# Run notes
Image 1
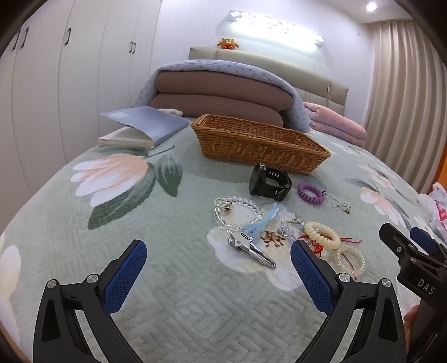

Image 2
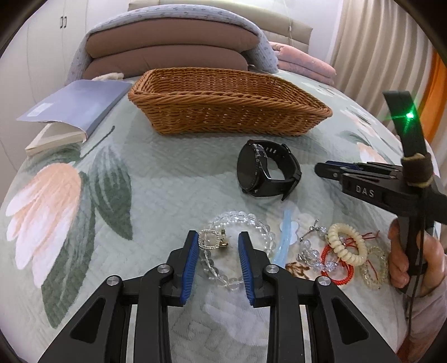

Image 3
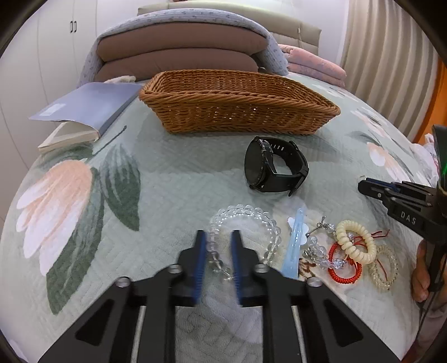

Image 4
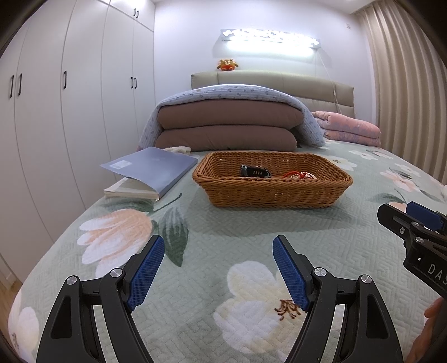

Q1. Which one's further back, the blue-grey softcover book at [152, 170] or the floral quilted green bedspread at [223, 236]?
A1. the blue-grey softcover book

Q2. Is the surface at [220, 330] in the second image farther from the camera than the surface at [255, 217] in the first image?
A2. no

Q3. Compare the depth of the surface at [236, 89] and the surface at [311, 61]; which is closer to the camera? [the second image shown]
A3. the surface at [236, 89]

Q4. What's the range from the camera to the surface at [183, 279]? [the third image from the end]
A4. 2.9 inches

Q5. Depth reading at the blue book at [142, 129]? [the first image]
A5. 13.8 inches

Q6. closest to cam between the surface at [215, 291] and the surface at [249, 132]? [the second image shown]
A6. the surface at [215, 291]

